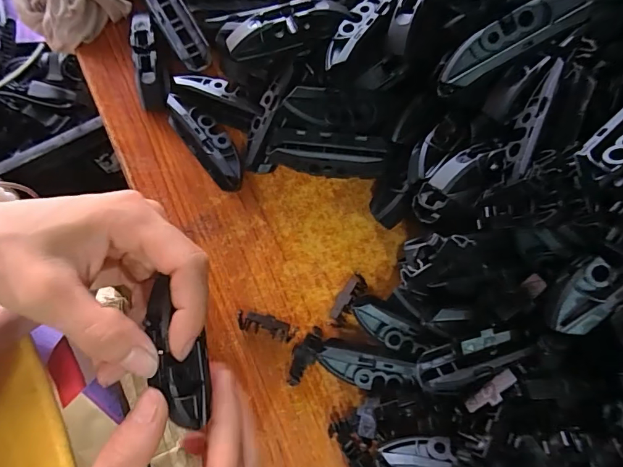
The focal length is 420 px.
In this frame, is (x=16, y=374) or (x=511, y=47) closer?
(x=511, y=47)

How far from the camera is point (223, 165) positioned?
0.256m

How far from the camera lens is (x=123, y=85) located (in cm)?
28.7

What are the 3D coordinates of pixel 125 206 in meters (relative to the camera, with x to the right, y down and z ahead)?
(-0.079, -0.011, 0.180)

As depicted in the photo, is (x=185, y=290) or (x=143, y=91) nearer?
(x=185, y=290)

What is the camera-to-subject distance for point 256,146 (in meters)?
0.256

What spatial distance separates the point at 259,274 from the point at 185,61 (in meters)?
0.150

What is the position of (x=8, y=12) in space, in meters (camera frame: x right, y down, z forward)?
(-0.482, -0.351, 0.668)

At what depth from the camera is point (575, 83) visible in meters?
0.195

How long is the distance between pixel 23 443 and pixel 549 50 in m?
0.544

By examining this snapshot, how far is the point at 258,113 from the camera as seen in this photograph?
0.856 ft

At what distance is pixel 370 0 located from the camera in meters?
0.240

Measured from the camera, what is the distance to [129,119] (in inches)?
11.15

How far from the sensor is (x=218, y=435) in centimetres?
18.3

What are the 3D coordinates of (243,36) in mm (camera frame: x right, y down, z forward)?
(-38, -109, 234)

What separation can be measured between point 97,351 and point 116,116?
0.574ft

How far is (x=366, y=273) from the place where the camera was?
0.264 m

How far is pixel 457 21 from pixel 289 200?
14.2 centimetres

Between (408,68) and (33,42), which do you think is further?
(33,42)

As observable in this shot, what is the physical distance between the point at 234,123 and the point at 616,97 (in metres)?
0.208

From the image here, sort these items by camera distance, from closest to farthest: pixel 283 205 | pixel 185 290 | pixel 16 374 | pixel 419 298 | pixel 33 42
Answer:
pixel 185 290, pixel 419 298, pixel 283 205, pixel 16 374, pixel 33 42

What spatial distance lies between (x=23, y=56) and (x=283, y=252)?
2.096ft

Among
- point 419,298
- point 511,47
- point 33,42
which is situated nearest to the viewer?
point 511,47
